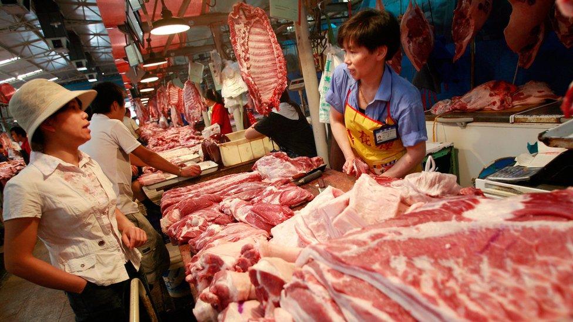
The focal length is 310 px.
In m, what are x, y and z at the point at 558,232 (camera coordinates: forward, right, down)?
(0.96, 0.83, 0.22)

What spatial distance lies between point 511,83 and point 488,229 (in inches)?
172

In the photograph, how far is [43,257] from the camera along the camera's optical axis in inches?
277

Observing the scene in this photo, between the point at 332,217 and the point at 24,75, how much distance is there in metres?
28.8

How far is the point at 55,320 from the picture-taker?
4836 millimetres

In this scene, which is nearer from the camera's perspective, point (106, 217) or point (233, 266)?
point (233, 266)

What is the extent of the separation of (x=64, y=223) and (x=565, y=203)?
270 centimetres

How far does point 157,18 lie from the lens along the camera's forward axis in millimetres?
5863

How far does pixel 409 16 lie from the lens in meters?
4.64

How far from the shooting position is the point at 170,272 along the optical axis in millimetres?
4090

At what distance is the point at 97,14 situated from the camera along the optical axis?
1374cm

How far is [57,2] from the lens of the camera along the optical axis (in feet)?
40.2

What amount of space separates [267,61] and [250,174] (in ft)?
4.50

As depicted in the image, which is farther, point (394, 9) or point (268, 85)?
point (394, 9)

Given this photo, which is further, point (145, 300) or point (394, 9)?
point (394, 9)

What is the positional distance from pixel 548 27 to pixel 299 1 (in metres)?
2.70

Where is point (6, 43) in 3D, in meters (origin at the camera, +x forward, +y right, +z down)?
(15.82, -14.13, -5.92)

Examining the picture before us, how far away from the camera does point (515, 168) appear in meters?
1.88

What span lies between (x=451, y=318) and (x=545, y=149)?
1744 mm

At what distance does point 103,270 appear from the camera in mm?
2303

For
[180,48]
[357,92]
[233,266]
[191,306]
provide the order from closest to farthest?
[233,266]
[357,92]
[191,306]
[180,48]

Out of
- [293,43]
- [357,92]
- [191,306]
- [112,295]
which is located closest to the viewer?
[112,295]

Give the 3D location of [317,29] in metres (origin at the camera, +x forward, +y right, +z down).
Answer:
(5.51, 0.55, -2.31)
